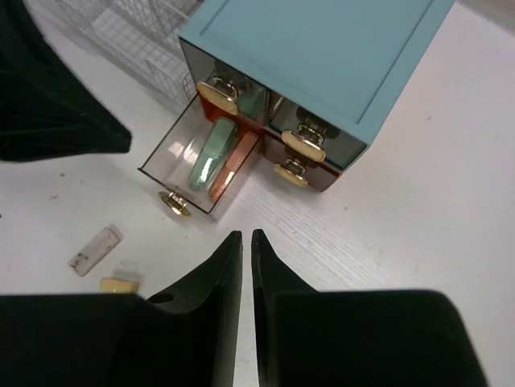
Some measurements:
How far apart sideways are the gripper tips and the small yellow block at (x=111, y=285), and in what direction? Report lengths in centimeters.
left 14.2 centimeters
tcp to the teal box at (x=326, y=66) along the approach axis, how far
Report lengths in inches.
5.5 inches
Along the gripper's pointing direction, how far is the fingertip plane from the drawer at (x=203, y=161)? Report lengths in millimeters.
181 millimeters
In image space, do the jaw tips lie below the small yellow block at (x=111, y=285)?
no
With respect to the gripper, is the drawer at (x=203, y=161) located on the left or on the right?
left
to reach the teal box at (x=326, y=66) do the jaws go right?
yes
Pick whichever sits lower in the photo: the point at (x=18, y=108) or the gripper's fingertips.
the gripper's fingertips
